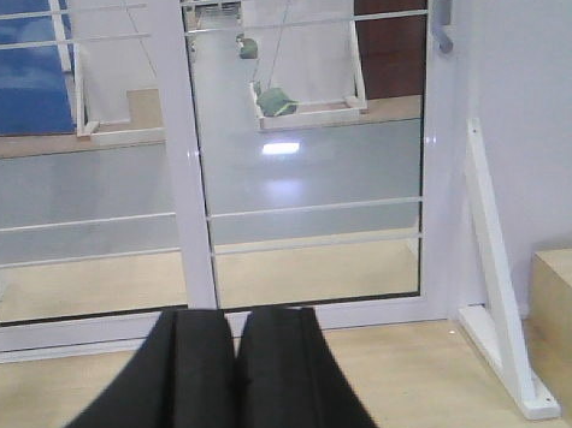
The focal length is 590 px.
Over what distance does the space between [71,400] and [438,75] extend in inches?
45.63

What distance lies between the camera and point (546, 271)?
1.539 meters

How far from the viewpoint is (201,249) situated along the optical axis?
1.520 metres

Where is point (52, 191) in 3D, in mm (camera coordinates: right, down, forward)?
(-580, -55, 1457)

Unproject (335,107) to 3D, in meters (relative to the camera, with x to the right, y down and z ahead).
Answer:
(0.118, -0.253, 1.427)

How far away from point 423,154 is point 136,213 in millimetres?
726

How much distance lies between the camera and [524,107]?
1468 mm

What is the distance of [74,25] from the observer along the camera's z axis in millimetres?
1309

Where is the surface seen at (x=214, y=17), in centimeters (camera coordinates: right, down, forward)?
(-15.7, -43.9, 131.7)

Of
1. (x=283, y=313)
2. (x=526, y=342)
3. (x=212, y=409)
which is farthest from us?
(x=526, y=342)

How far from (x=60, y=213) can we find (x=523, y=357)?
113.0 cm

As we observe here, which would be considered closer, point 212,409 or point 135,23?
point 212,409

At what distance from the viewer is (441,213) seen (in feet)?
5.078

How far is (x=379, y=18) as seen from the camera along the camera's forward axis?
4.445 ft

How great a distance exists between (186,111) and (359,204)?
1.620 feet

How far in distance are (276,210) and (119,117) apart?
44.8cm

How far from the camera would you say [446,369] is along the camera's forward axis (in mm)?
1481

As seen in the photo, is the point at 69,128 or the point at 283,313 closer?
the point at 283,313

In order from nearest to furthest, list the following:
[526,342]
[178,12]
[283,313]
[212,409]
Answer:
[212,409], [283,313], [178,12], [526,342]

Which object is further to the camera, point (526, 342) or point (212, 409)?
point (526, 342)

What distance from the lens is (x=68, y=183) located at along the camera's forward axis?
1.452 meters

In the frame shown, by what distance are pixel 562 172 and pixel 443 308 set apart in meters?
0.456

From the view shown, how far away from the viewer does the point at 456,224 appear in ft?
5.129
